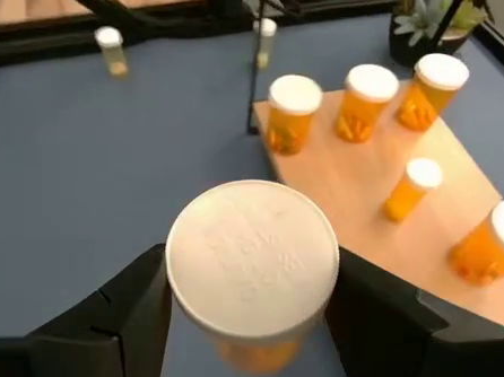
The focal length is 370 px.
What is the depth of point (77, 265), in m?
0.35
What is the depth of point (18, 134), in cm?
43.0
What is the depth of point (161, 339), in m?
0.09
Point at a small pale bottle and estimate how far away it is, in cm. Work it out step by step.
Pixel: (107, 37)
Edge pixels: (104, 27), (124, 75)
Apparent size = √((124 − 104)² + (75 − 27)²) = 52 px
Real size ≈ 6.1 cm
Distance from the camera = focal length × real size / apparent size = 370 × 6.1 / 52 = 43.4 cm
